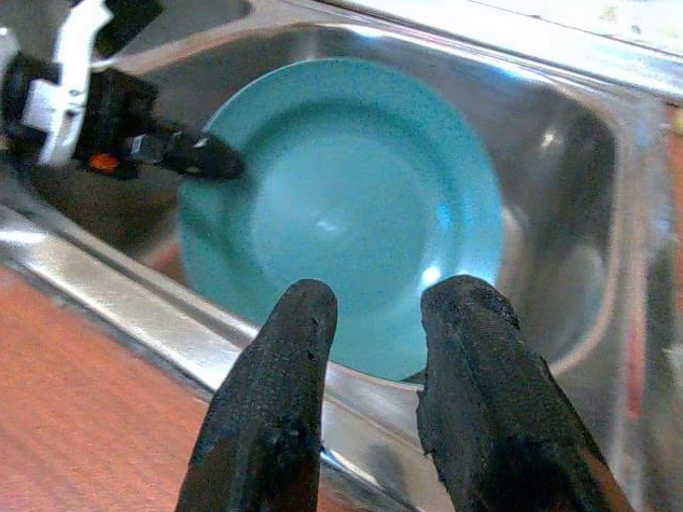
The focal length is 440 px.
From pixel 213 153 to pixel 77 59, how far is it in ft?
0.271

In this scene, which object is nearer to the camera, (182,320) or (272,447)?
(272,447)

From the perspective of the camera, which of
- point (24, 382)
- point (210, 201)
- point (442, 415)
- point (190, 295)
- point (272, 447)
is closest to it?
point (272, 447)

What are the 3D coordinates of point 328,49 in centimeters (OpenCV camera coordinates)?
(-1.4, -22.0, 45.8)

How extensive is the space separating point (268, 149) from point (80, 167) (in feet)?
0.390

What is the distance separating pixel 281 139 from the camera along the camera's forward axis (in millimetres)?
310

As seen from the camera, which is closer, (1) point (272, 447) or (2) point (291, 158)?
(1) point (272, 447)

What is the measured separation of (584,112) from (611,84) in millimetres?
60

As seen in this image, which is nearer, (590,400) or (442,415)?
(442,415)

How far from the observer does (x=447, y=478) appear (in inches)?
2.98

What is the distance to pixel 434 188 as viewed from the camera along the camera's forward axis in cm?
31.7

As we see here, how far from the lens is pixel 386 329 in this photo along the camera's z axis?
0.288 meters

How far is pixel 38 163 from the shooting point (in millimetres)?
254

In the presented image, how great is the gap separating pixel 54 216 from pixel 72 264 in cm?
4.0

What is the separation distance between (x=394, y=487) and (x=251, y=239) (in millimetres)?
203

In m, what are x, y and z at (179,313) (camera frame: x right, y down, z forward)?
(-0.064, 0.022, 0.172)

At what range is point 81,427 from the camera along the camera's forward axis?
138 millimetres

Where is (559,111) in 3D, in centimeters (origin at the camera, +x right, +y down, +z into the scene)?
(19.5, -12.9, 38.5)

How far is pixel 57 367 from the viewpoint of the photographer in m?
0.152

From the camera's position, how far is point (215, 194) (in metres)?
0.289

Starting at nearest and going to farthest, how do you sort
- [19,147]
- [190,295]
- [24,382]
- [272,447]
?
1. [272,447]
2. [24,382]
3. [190,295]
4. [19,147]

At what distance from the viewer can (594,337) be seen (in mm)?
184

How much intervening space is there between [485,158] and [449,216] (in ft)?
0.152
